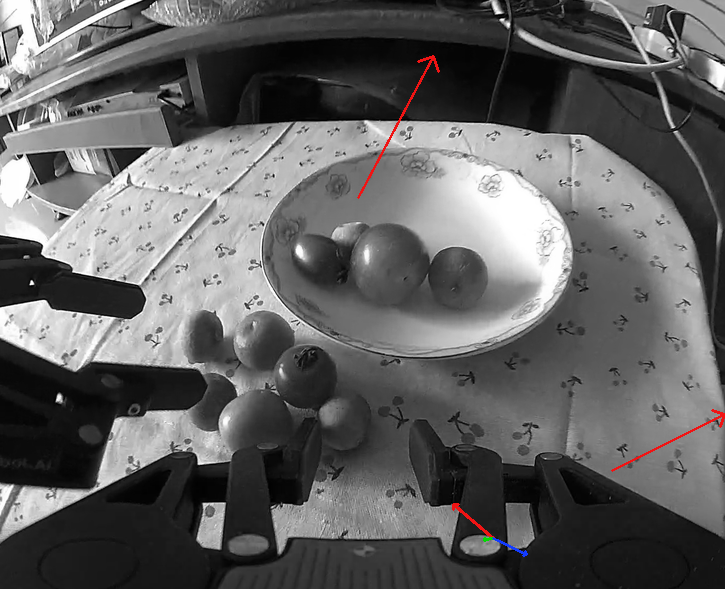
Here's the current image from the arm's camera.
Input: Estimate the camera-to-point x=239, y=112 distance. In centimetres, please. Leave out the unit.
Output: 44.1
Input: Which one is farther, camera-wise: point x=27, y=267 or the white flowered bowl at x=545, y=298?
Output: white flowered bowl at x=545, y=298
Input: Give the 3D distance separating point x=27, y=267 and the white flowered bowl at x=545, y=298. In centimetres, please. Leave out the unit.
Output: 24.3
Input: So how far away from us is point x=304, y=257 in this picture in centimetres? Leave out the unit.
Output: 21.8
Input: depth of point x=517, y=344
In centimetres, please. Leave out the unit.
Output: 20.2
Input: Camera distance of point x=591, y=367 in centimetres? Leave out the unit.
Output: 18.7
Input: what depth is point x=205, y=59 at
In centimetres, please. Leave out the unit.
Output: 38.3
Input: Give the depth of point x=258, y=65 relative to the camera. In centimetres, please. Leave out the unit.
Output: 44.4
